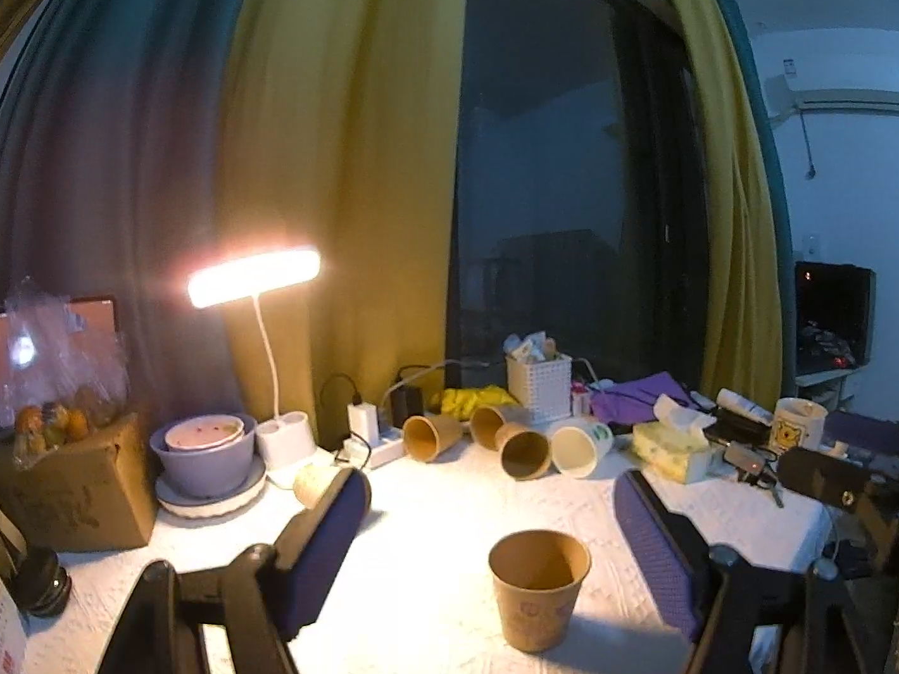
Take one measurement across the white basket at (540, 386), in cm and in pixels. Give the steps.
True span ≈ 11.6 cm
Opposite edges: (509, 390), (570, 387)
Span in the image = √((570 − 509)² + (390 − 387)²) = 61 px
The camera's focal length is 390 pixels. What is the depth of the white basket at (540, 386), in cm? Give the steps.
Depth = focal length × true span ÷ span in the image = 390 × 11.6 ÷ 61 = 74.2 cm
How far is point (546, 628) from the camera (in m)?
0.234
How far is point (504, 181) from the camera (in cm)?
99.1
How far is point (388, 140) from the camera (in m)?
0.508
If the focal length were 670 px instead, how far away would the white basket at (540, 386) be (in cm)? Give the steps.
Depth = focal length × true span ÷ span in the image = 670 × 11.6 ÷ 61 = 127.4 cm
